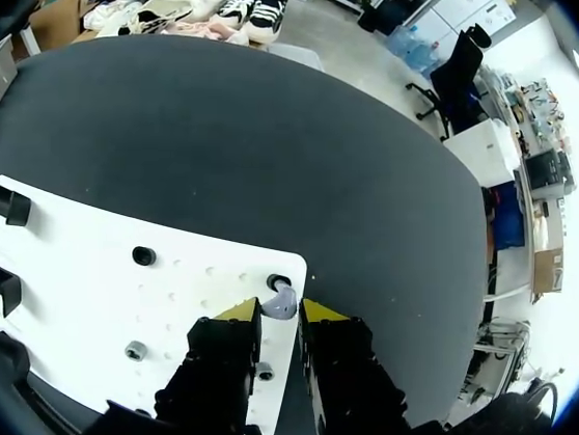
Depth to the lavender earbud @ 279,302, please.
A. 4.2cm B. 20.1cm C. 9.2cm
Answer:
C. 9.2cm
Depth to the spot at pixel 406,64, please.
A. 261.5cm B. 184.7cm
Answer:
B. 184.7cm
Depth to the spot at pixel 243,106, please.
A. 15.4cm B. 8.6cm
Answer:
A. 15.4cm
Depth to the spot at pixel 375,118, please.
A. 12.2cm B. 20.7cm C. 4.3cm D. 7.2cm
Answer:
B. 20.7cm
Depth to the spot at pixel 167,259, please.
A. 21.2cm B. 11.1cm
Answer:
B. 11.1cm
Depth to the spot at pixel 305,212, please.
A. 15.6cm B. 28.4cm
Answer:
A. 15.6cm
